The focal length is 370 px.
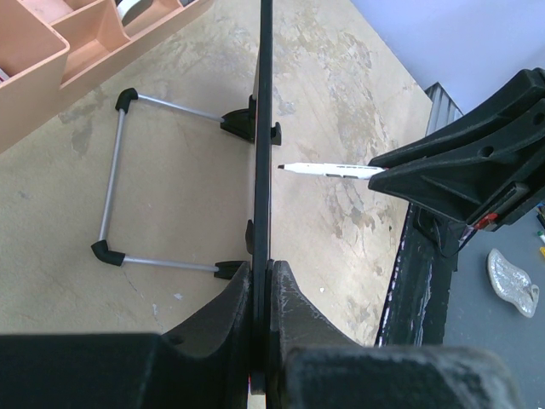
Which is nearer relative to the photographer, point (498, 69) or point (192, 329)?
point (192, 329)

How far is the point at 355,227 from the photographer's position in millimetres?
470

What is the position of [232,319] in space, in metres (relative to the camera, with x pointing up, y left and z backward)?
(-0.027, 0.009, -0.086)

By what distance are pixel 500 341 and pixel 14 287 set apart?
651 mm

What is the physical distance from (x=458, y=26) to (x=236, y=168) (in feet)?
1.873

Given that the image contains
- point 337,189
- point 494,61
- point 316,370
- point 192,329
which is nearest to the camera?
point 316,370

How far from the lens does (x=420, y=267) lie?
0.517 m

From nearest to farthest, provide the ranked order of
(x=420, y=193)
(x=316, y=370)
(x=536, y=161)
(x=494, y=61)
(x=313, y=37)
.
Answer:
1. (x=316, y=370)
2. (x=536, y=161)
3. (x=420, y=193)
4. (x=313, y=37)
5. (x=494, y=61)

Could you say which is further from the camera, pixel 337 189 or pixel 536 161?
pixel 337 189

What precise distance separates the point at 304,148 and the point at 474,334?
0.384 m

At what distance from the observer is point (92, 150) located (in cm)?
30.9

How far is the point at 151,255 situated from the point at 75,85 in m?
0.144

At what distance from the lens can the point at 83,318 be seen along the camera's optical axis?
265 millimetres

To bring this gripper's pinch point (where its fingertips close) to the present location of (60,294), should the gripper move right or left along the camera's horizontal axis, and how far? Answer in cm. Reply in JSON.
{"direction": "left", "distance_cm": 14.8}

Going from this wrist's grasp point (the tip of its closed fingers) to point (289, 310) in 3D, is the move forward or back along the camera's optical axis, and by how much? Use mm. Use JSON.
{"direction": "back", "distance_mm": 57}

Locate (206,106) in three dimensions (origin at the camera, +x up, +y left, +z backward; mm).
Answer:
(105, 70, -394)

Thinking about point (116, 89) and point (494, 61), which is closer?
point (116, 89)

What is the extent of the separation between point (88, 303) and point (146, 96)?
0.193 m

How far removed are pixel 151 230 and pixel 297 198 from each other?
17.6cm

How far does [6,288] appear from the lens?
0.246 m

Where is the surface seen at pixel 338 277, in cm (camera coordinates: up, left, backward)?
(-8.5, -7.7, -42.3)

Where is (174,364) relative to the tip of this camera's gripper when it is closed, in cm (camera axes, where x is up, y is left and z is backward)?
(0.9, 0.9, 10.8)

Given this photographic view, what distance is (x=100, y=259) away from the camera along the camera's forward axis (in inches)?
11.06

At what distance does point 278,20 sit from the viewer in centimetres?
52.0

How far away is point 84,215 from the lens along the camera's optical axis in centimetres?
28.9

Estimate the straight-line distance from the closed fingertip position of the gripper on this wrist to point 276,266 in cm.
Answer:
1.3

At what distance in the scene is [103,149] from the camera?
314mm
